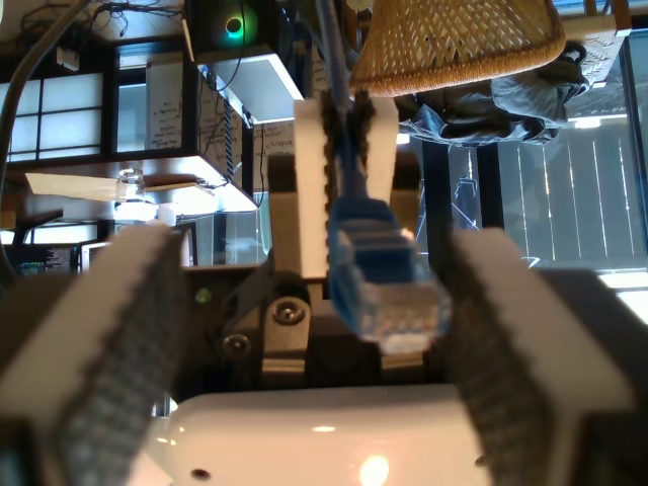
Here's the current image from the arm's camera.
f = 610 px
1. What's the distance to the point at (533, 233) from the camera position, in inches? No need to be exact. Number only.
101
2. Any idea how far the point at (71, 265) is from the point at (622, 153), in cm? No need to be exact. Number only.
219
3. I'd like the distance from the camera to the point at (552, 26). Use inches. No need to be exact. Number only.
57
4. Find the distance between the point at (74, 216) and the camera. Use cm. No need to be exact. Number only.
218
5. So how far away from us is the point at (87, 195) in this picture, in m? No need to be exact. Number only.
2.00
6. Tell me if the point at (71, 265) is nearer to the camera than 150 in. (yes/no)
Yes.
